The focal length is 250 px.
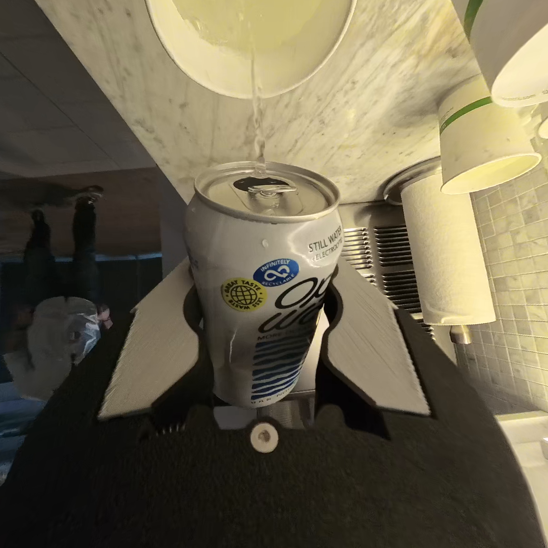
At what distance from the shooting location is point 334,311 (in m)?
0.10

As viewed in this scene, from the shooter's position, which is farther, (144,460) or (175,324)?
(175,324)

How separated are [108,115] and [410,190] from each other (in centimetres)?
155.1

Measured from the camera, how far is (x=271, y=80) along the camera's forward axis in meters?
0.15

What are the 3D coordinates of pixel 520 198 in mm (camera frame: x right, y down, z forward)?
(437, -134, 462)

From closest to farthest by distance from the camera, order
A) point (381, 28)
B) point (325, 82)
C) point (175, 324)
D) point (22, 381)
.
point (175, 324) → point (381, 28) → point (325, 82) → point (22, 381)

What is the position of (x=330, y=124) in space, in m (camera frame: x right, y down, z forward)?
(0.076, -0.203, 0.346)

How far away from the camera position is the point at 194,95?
0.899 feet

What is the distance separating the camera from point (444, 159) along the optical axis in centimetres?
32.1

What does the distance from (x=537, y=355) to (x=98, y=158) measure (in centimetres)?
221.5

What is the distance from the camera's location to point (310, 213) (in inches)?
3.31

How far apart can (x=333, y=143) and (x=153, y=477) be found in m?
0.43

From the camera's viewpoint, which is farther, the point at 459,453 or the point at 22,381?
the point at 22,381

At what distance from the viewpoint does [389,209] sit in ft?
2.07

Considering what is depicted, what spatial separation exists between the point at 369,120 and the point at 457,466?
1.298 feet

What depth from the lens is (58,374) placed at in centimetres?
137.9

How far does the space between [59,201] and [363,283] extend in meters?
2.83

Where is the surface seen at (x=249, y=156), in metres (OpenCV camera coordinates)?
(-0.040, -0.184, 0.395)

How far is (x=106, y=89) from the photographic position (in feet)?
0.83

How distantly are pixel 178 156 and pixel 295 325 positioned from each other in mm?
368

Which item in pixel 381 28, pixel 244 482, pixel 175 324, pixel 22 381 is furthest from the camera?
pixel 22 381

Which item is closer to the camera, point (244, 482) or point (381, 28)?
point (244, 482)

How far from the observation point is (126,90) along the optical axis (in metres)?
0.26
